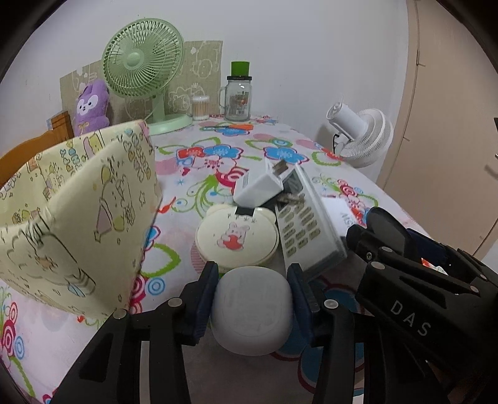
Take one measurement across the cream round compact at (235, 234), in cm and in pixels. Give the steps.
True span ≈ 7.4 cm
Edges: (194, 242), (277, 228)
Apparent span = sqrt((277 - 194)^2 + (242 - 228)^2) = 84 px
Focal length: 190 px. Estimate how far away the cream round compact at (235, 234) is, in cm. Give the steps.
Depth = focal length * true span / apparent span = 190 * 7.4 / 84 = 16.7 cm
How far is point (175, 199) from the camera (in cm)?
21.4
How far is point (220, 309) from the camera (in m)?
0.091
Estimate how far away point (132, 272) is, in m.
0.123
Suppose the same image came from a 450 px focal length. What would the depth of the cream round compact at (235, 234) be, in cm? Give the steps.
Depth = focal length * true span / apparent span = 450 * 7.4 / 84 = 39.6 cm
